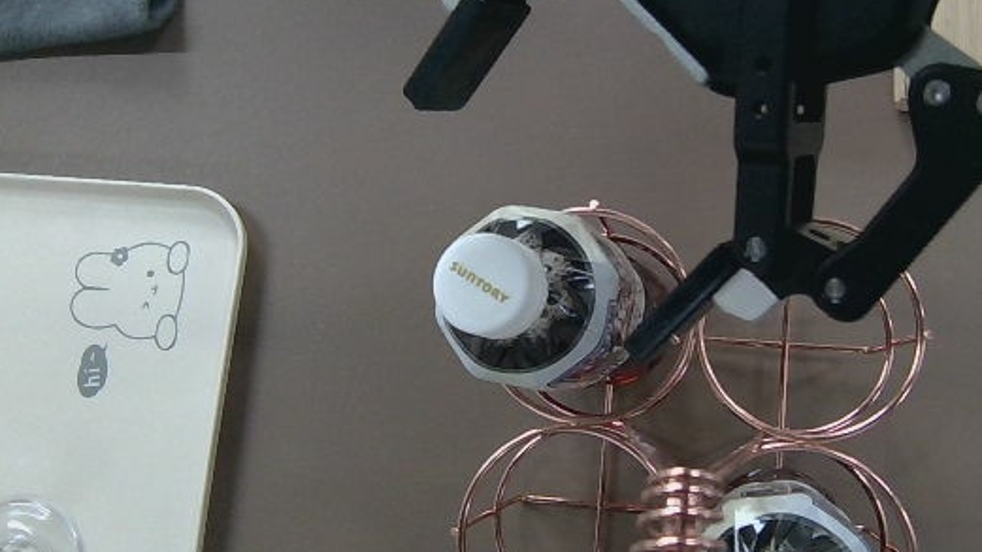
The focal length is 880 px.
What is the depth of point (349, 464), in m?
0.461
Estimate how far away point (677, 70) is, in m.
0.486
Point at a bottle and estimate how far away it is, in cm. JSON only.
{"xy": [540, 296], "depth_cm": 25.1}
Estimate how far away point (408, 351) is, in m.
0.469
